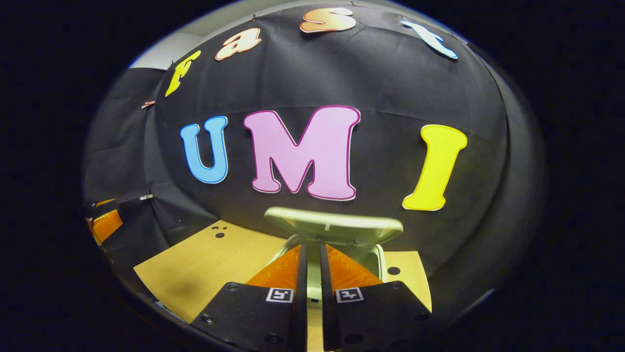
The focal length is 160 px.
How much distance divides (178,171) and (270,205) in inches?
23.09

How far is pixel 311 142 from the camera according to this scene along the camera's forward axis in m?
0.411

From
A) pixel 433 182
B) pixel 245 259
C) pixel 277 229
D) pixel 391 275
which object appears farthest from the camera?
pixel 277 229

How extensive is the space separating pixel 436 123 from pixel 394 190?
25.1 cm

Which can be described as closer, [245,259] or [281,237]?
[245,259]

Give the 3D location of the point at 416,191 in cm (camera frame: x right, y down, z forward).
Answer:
(30.4, 3.2, 38.9)

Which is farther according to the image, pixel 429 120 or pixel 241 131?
pixel 241 131

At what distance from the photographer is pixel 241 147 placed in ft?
1.565

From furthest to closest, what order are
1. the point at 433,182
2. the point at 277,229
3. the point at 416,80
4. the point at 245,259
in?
the point at 277,229, the point at 245,259, the point at 433,182, the point at 416,80

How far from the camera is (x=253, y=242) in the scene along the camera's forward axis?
643mm

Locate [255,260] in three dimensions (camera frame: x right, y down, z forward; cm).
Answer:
(-23.2, 35.8, 52.7)

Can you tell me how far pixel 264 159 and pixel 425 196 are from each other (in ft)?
1.685

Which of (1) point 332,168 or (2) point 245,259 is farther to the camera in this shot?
(2) point 245,259

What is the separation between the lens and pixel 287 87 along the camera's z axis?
364 millimetres

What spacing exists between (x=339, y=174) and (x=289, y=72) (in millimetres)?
375

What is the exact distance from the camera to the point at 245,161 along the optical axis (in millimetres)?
496

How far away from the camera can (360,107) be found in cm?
34.3

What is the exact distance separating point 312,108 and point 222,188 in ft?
1.673

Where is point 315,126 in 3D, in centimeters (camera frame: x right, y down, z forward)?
(0.7, -16.5, 39.0)

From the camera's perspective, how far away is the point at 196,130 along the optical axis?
0.468 m

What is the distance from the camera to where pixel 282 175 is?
1.575 ft

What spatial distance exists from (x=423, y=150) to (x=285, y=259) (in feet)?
1.389

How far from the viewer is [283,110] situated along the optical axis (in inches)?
15.53
